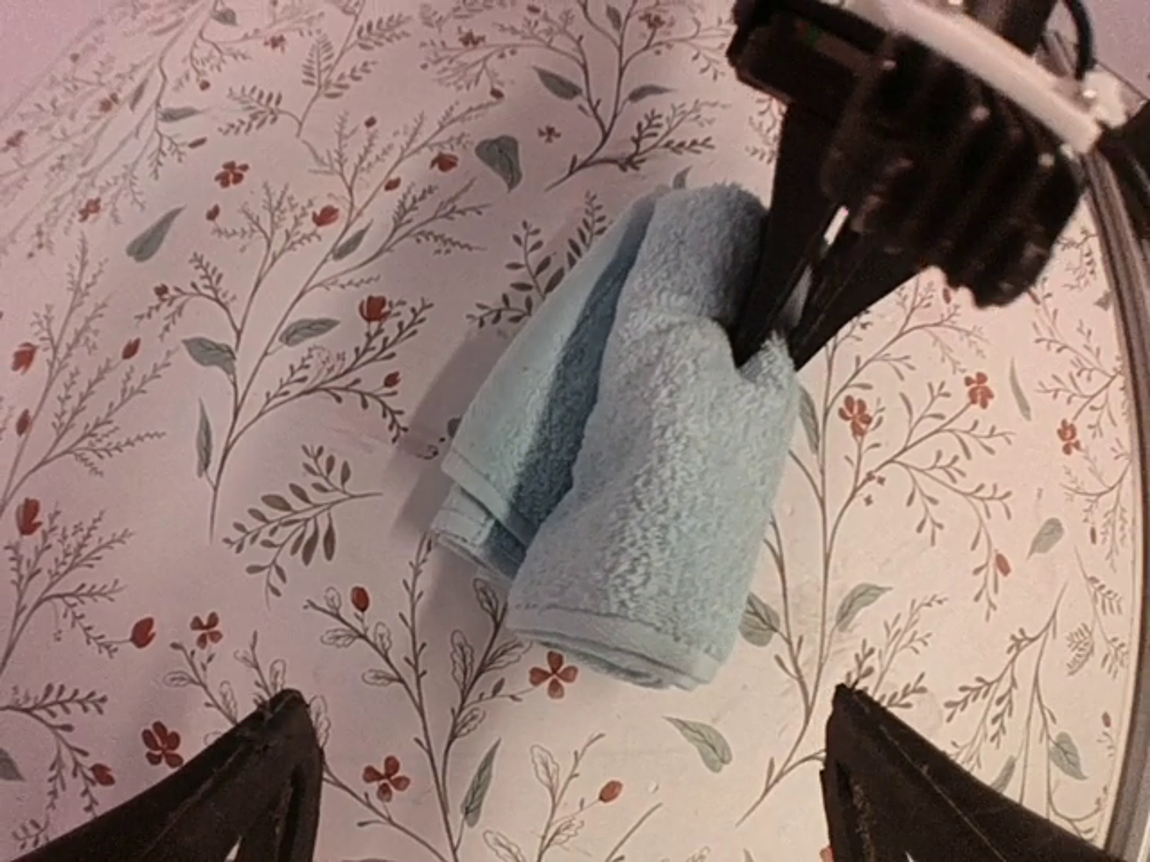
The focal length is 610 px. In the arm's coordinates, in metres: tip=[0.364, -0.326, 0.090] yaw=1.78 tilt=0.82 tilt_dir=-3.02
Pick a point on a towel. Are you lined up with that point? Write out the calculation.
Towel: at (633, 582)
Spot straight below the gripper: (545, 694)
Offset right in the image ≈ 0.016 m
Offset up in the image ≈ 0.029 m
Image right, in the arm's axes = (cos(yaw), sin(yaw)) = (cos(1.78), sin(1.78)) = (-0.208, 0.978)
Image up, in the arm's axes = (-sin(yaw), cos(yaw)) = (-0.978, -0.208)
Move = offset right × image right + offset up × image up = 0.016 × (-0.208, 0.978) + 0.029 × (-0.978, -0.208) = (-0.032, 0.010) m
New position = tip + move = (0.364, -0.326) + (-0.032, 0.010) = (0.332, -0.316) m
Length of the move = √((-0.032)² + 0.010²) = 0.034 m
Lined up (within 0.02 m)? 0.034 ≥ 0.02, so no
